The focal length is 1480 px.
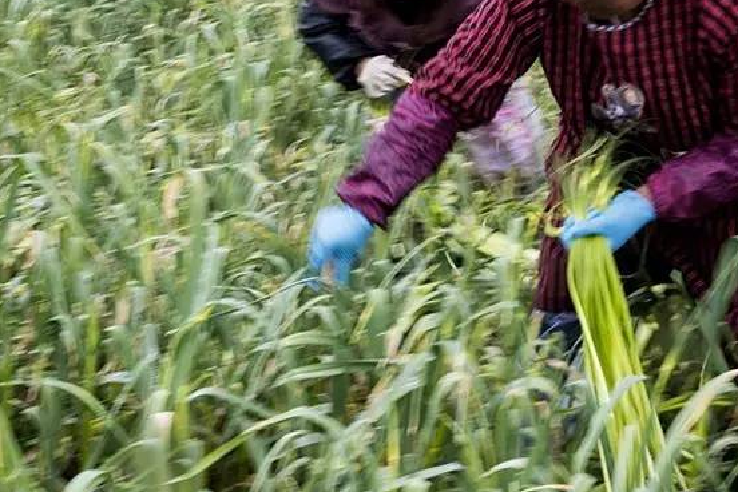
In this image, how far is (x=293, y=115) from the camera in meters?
4.28

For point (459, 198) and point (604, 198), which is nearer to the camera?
point (604, 198)

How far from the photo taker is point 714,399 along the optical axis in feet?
7.07

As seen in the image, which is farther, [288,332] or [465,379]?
[288,332]

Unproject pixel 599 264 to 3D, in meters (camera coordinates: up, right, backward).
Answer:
(-0.03, 0.32, -2.11)

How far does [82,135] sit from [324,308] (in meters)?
1.05

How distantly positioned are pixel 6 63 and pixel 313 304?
7.74 feet

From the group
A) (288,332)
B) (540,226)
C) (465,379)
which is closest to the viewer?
(465,379)

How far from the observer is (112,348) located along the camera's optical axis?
7.19ft

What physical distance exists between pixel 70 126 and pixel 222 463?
46.4 inches

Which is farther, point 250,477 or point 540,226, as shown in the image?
point 540,226

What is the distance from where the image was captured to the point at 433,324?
2.22 metres

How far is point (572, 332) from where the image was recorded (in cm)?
259

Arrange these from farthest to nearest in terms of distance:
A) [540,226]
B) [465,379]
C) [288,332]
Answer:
[540,226] → [288,332] → [465,379]

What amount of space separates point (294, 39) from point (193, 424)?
2.85 m

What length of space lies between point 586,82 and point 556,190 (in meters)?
0.25

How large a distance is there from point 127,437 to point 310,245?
0.59 m

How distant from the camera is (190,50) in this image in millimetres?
4420

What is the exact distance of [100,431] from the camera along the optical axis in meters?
2.09

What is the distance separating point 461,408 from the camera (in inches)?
76.7

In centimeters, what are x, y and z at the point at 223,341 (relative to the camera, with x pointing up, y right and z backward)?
(-14, -22, -220)

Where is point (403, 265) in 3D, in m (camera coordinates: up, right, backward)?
(-0.03, 0.06, -2.56)

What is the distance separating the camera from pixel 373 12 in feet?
11.0
